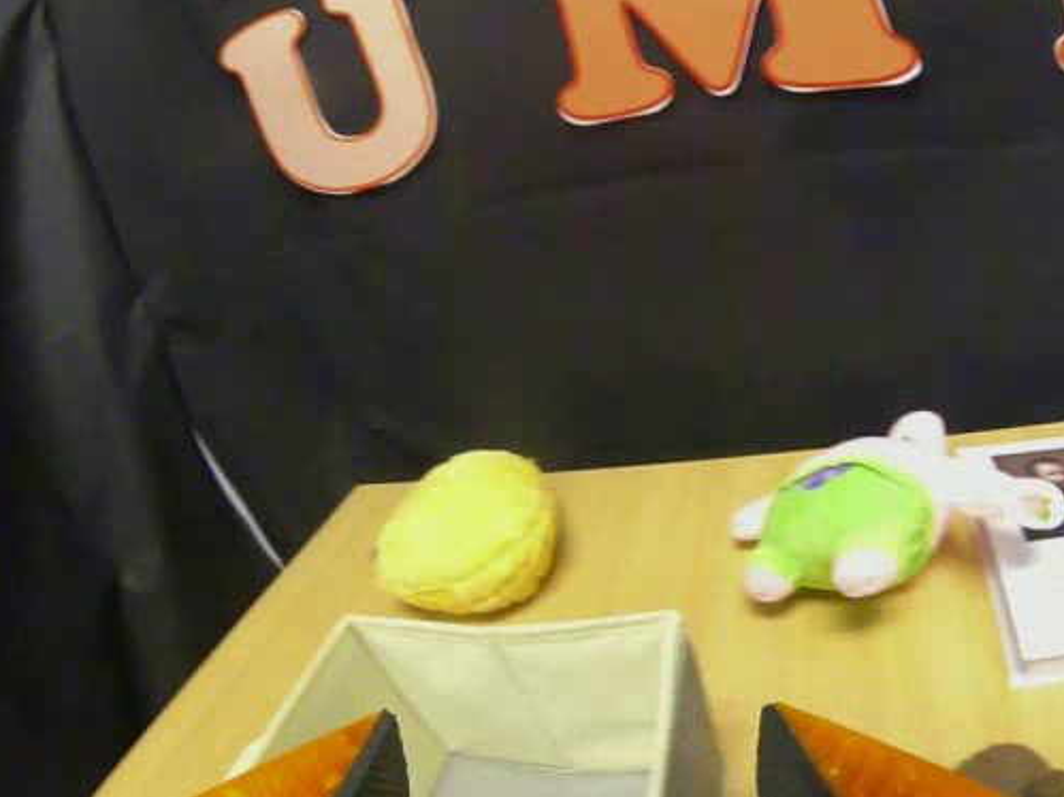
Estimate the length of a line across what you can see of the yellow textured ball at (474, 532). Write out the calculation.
Physical span ≈ 14.8 cm
Endpoints: (380, 532), (555, 532)
Span in pixels = 555 − 380 = 175 px
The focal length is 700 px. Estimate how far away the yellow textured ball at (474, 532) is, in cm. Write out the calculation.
Depth = focal length × physical span ÷ span in pixels = 700 × 14.8 ÷ 175 = 59.2 cm
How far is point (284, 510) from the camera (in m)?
1.095
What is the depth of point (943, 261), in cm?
61.2
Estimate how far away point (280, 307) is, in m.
0.889
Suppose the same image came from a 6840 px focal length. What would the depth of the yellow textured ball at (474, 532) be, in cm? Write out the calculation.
Depth = focal length × physical span ÷ span in pixels = 6840 × 14.8 ÷ 175 = 578.5 cm
